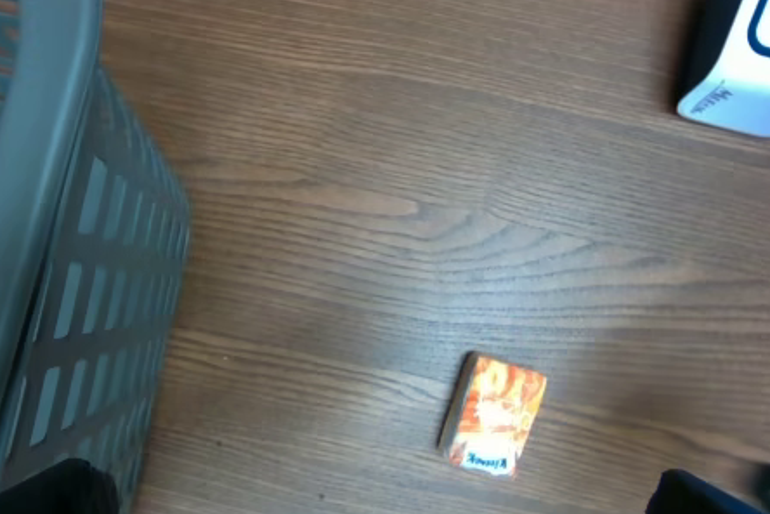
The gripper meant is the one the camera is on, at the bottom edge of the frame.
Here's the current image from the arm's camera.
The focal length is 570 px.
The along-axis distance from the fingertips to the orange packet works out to 23.9 centimeters.
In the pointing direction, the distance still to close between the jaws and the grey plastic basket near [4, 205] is 4.1 centimeters.
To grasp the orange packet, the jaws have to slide right.
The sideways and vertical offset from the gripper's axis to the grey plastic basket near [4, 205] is 7.6 centimeters to the left and 3.8 centimeters up.
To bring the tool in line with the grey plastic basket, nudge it left.
